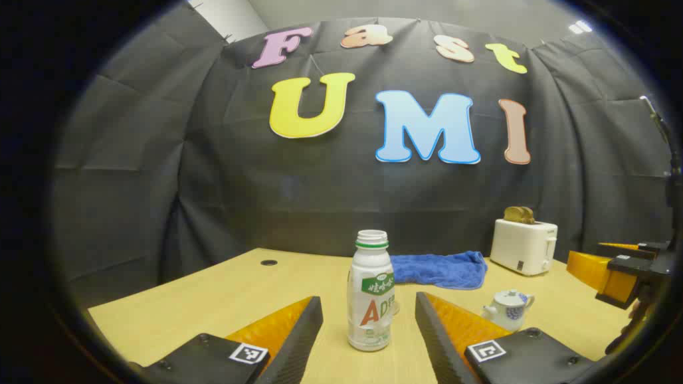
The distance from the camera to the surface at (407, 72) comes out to 705 mm.
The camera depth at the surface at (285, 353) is 65 mm.
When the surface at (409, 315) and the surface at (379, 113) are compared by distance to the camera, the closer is the surface at (409, 315).
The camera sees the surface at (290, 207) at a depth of 735 mm.
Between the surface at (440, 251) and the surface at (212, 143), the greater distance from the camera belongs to the surface at (212, 143).
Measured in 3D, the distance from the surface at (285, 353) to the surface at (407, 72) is 947 mm.
